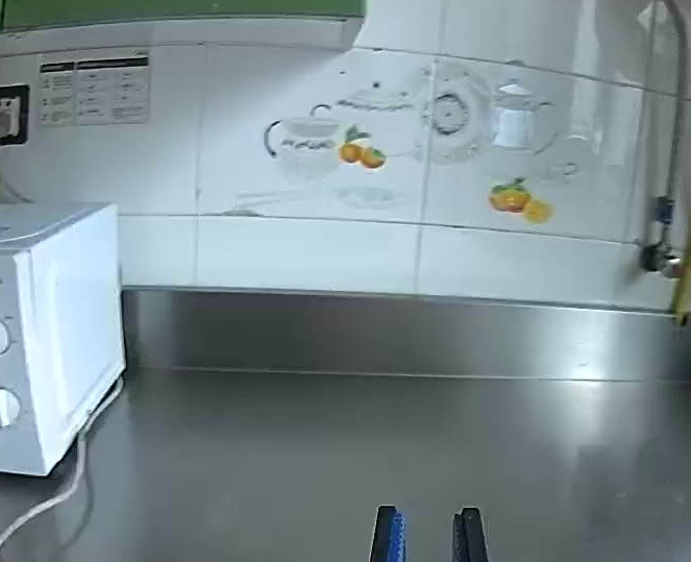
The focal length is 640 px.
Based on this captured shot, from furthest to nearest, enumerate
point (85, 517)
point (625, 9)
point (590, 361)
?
point (590, 361) > point (625, 9) > point (85, 517)

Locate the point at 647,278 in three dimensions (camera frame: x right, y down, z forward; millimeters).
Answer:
(495, -13, 979)

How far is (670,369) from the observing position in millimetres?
998

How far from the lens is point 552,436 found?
0.801 meters

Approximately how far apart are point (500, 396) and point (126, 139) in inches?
26.48

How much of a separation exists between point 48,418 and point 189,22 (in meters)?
0.434

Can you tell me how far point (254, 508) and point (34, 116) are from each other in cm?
66.6

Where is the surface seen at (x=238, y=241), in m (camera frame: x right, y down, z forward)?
(-0.159, -0.060, 0.944)

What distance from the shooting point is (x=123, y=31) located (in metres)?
0.662

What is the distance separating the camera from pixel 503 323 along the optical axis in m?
0.973

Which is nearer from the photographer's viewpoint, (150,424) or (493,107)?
(150,424)

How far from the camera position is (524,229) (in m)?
0.956

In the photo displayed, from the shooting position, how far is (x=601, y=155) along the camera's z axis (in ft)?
3.039

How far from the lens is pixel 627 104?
904mm

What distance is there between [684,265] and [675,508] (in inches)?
18.90

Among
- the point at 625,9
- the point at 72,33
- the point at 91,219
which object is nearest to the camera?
the point at 72,33

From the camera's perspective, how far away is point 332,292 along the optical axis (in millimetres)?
966

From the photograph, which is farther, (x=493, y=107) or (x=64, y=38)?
(x=493, y=107)

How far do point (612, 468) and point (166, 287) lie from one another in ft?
2.232

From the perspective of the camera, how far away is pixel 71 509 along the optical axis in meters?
0.587

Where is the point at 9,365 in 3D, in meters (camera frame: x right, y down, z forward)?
(-0.343, 0.074, 0.585)

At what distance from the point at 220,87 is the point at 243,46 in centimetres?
6.6
